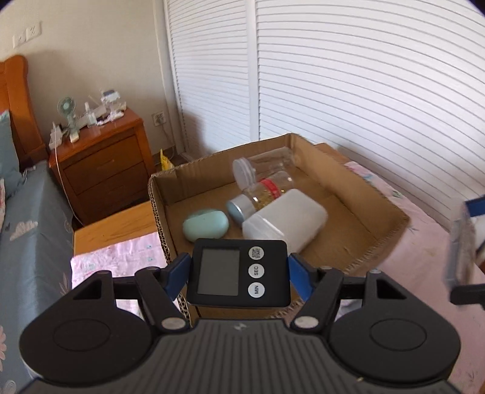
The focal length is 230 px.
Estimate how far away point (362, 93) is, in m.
0.427
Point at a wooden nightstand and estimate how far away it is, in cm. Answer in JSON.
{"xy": [106, 168], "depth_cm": 89.5}
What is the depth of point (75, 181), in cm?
80.8
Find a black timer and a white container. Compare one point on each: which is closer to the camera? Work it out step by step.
Black timer: pixel (231, 272), depth: about 14.2 cm
White container: pixel (293, 219), depth: about 24.3 cm
Depths: 14.2 < 24.3
Closer to the camera: black timer
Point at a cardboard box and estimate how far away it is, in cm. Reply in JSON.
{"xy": [364, 226], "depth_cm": 28.1}
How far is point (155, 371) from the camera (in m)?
0.039
